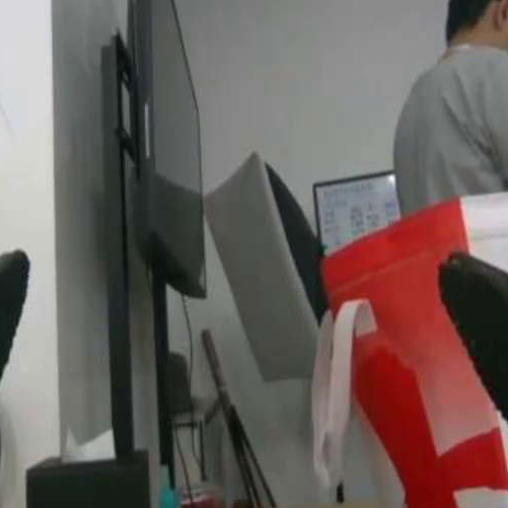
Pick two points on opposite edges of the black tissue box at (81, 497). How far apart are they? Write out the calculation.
Physical size ≈ 20.9 cm
Edges: (27, 502), (149, 493)
Size in pixels = √((149 - 27)² + (502 - 493)²) = 122 px
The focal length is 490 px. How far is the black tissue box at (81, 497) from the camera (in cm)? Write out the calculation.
Depth = focal length × physical size / size in pixels = 490 × 20.9 / 122 = 83.9 cm
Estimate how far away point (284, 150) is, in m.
3.49
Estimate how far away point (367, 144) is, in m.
3.39
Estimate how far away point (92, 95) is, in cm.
130.7
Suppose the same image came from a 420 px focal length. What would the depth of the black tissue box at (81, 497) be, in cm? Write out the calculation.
Depth = focal length × physical size / size in pixels = 420 × 20.9 / 122 = 72.0 cm
